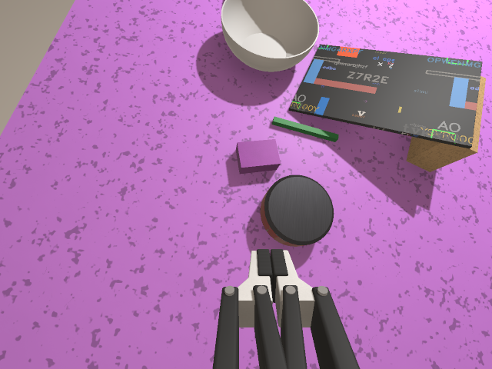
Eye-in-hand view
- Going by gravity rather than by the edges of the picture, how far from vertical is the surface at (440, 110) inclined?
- 71 deg
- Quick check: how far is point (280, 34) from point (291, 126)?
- 17.8cm
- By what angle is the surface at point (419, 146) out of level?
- 90 deg
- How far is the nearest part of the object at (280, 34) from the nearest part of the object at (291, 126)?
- 6.7cm
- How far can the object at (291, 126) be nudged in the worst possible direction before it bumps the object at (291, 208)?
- 8.1cm
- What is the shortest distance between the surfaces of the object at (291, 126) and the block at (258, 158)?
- 3.6cm
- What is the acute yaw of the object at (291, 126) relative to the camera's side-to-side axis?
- 14 deg
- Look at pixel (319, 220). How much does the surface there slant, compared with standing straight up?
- 90 deg
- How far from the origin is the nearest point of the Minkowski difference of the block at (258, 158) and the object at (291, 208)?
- 2.0cm
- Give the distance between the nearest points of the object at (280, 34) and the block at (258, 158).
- 10.6cm
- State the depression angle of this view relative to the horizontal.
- 71 deg
